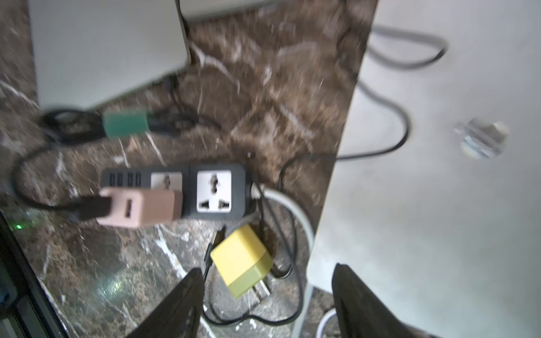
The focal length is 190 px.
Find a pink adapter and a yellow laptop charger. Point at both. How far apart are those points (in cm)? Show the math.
Pink adapter: pixel (140, 207), depth: about 13.5 cm
Yellow laptop charger: pixel (243, 260), depth: about 16.6 cm
Gap in the image plane: about 8.4 cm
Depth gap = 16.6 - 13.5 = 3.1 cm
Straight-line distance = sqrt(gap in the image plane^2 + depth gap^2) = sqrt(8.4^2 + 3.1^2) = 9.0 cm
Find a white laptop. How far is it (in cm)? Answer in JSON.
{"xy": [439, 190], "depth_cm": 15.6}
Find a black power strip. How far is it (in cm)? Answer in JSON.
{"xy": [216, 190], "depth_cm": 17.4}
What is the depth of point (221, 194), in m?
0.173
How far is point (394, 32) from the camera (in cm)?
17.2
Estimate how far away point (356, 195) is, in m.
0.165
